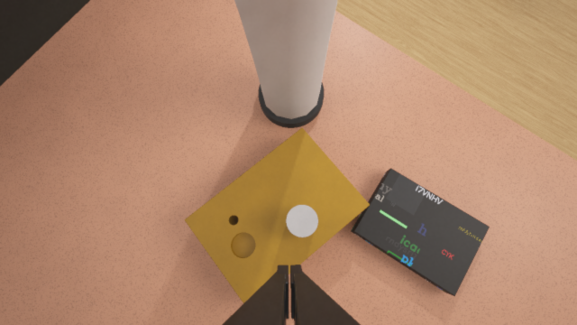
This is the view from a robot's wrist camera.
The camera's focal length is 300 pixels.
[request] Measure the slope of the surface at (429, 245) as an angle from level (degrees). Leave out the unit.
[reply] 0
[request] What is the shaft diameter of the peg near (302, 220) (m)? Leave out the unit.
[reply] 0.031
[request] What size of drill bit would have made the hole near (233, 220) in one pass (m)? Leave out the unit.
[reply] 0.011
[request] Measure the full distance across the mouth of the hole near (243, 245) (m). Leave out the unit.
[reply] 0.027
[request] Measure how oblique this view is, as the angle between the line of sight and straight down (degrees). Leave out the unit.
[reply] 13
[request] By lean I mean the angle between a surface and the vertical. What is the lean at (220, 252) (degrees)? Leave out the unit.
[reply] 90
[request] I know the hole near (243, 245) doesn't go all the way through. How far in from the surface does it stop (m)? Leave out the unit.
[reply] 0.008
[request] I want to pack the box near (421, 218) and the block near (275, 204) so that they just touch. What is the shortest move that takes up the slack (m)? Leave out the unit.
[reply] 0.004
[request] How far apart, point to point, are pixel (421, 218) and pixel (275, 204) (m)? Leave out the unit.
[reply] 0.176
